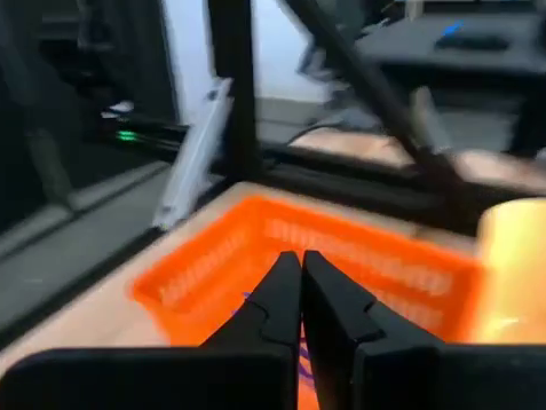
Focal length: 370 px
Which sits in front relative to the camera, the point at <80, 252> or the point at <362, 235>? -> The point at <362, 235>
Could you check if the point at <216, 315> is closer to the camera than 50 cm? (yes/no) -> Yes
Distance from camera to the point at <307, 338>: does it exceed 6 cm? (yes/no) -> Yes
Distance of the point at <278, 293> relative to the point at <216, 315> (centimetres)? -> Approximately 16.7 cm
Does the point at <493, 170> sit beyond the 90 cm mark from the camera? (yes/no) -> No
